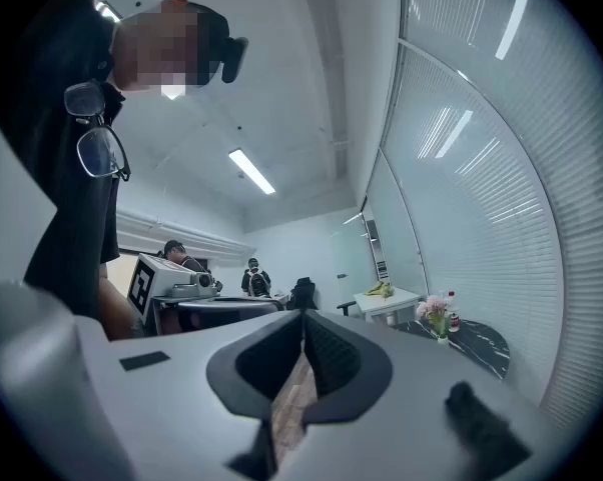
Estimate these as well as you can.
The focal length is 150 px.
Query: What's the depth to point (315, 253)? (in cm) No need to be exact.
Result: Estimated at 354 cm.
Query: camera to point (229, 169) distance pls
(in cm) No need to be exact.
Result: Looks like 275 cm.
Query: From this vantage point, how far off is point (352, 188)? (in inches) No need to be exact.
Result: Around 141 in.
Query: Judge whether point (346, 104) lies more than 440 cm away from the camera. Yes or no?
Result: No
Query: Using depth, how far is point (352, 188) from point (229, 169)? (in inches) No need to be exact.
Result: Best guess: 113 in.
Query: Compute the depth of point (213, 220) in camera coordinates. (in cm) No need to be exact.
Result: About 311 cm from the camera.
